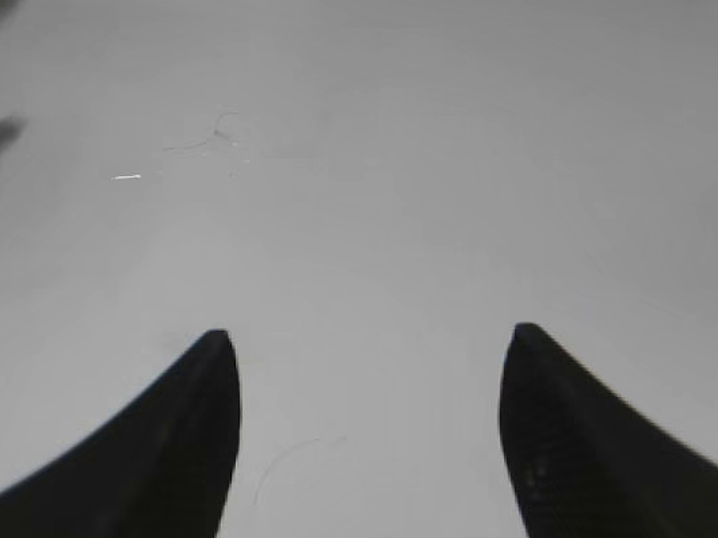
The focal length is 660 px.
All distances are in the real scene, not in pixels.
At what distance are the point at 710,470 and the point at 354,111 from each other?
412 mm

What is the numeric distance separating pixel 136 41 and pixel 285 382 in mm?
307

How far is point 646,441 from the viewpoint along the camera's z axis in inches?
3.23

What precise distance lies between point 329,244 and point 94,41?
0.852ft

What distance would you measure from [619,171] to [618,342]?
0.133 m

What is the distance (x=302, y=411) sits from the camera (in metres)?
0.334

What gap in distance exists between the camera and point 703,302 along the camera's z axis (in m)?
0.376

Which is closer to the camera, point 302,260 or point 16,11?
point 302,260

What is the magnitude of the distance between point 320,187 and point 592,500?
353 mm

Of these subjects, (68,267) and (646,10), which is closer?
(68,267)

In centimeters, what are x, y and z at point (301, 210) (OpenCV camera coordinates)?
(-3.5, -3.6, 40.9)

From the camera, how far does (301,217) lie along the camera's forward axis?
406 millimetres

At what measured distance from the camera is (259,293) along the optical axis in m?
0.373

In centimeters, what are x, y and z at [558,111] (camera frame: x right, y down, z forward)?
(14.3, -11.3, 47.0)

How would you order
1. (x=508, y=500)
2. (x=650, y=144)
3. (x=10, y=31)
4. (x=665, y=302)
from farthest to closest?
(x=10, y=31) > (x=650, y=144) > (x=665, y=302) > (x=508, y=500)

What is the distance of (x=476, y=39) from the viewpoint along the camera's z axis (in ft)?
1.695

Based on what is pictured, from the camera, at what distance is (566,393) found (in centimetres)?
9.3

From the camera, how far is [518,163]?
439 mm

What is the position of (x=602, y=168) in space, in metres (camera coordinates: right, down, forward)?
(0.162, -0.067, 0.437)

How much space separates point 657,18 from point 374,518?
0.465 meters

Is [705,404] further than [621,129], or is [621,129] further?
[621,129]

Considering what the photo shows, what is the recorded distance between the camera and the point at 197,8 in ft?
1.733

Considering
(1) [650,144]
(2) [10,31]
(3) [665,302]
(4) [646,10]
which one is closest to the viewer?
(3) [665,302]
